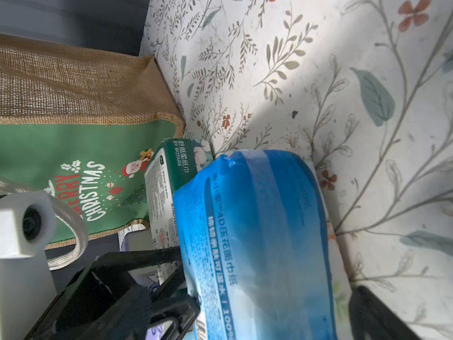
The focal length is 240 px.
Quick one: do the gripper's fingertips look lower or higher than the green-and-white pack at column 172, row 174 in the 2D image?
lower

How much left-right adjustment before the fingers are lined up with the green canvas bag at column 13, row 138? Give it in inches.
9.6 in left

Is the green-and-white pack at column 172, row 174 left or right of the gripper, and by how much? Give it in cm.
7.5 cm left

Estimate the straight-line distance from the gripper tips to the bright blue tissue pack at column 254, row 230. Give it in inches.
approximately 1.0 in

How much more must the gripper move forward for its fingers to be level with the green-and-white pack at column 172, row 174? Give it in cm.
approximately 13.0 cm

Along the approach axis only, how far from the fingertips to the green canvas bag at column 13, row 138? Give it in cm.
approximately 16.3 cm

